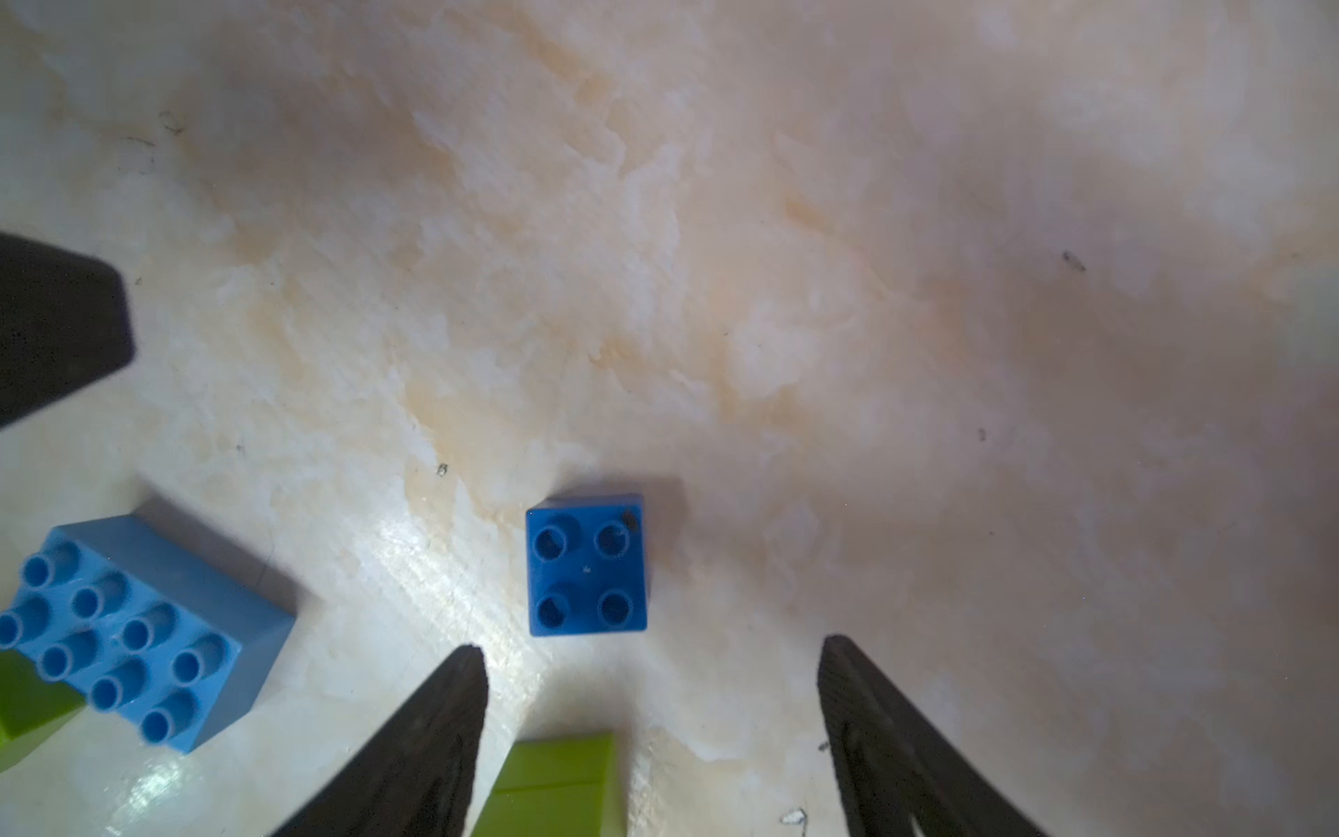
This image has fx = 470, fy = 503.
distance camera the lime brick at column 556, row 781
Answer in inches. 5 inches.
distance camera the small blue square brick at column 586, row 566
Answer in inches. 5 inches.
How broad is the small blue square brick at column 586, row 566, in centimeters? 3 centimeters.
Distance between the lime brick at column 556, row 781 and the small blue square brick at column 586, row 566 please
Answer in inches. 2 inches.
